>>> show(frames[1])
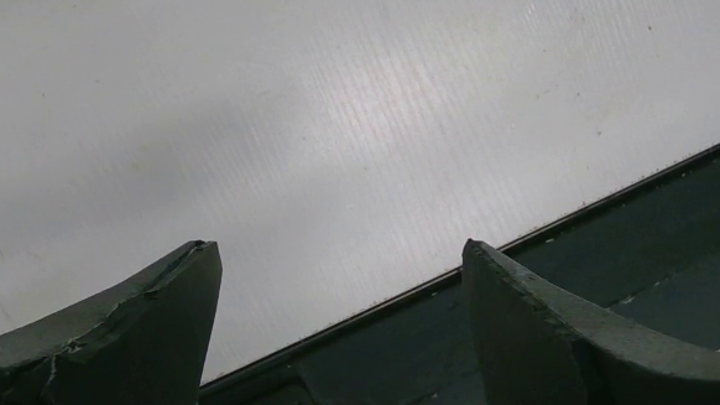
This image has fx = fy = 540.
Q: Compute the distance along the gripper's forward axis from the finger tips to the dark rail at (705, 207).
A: The dark rail at (705, 207): 14.2cm.
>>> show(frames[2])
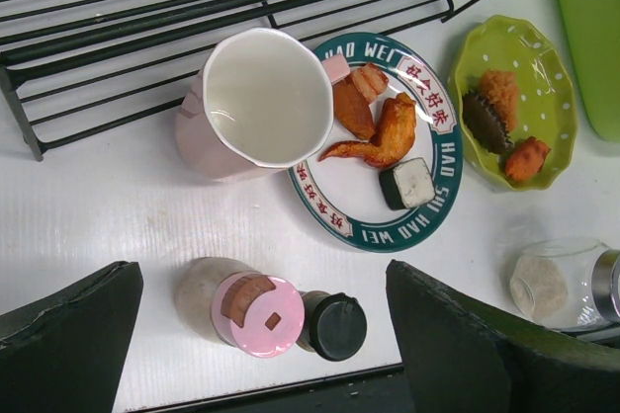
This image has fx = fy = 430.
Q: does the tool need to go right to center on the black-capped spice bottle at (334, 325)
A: Yes
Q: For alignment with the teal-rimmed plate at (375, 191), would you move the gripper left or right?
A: Looks like right.
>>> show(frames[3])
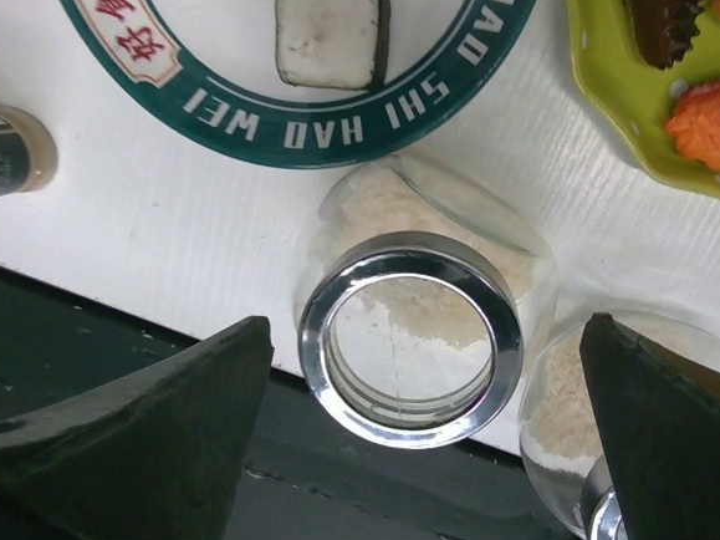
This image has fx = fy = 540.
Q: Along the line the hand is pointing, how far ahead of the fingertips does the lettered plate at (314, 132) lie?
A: The lettered plate at (314, 132) is 10.8cm ahead.
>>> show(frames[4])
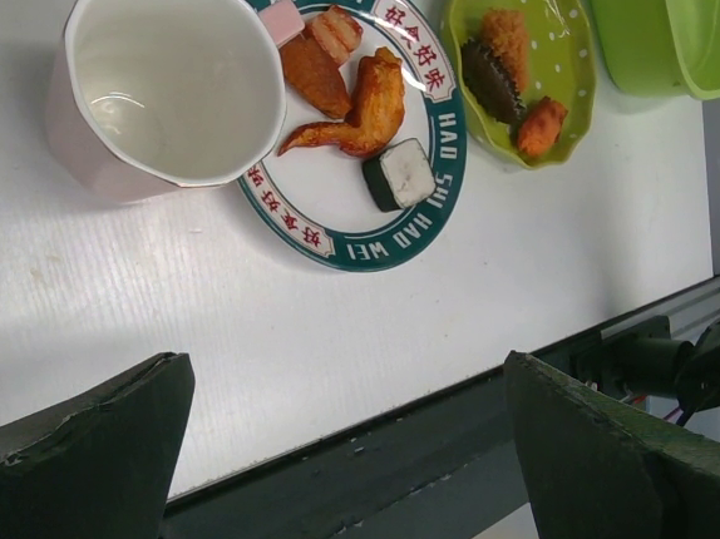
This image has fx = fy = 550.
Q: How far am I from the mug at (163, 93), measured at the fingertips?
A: Something like 19.7cm.
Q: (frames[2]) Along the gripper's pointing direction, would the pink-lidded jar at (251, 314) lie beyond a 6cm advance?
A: No
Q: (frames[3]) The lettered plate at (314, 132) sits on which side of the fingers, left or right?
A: Left, as far as I can tell.
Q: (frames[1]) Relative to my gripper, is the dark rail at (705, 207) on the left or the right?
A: The dark rail at (705, 207)? right.
